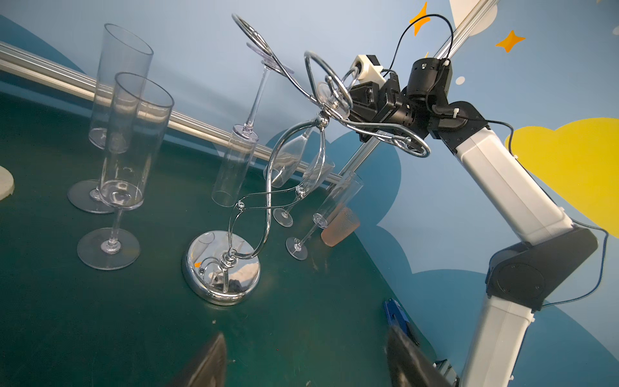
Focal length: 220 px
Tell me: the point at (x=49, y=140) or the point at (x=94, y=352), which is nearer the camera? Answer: the point at (x=94, y=352)
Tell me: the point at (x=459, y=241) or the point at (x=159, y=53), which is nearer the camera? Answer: the point at (x=159, y=53)
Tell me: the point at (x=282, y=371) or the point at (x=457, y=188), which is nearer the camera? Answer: the point at (x=282, y=371)
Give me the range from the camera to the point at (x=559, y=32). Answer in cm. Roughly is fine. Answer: roughly 58 cm
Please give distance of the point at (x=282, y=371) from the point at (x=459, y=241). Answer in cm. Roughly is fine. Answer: roughly 65 cm
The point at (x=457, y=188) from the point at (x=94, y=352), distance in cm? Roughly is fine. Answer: roughly 90 cm
